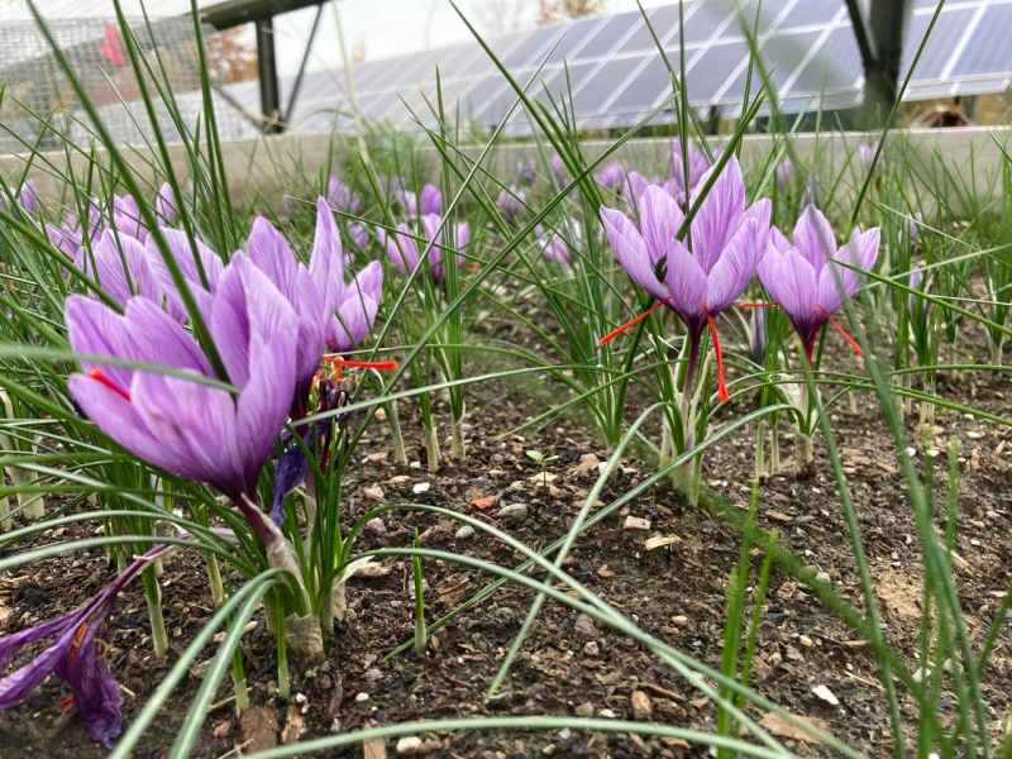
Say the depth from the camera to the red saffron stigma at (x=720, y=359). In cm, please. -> Looks like 34.2 cm.
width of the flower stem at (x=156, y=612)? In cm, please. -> About 0.3 cm, judging by the image.
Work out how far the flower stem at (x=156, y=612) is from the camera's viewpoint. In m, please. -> Around 0.344 m.
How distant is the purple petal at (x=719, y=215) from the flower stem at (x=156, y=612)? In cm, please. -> Roughly 18.7 cm in a straight line.
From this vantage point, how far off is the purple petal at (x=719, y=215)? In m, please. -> It's about 0.357 m away.
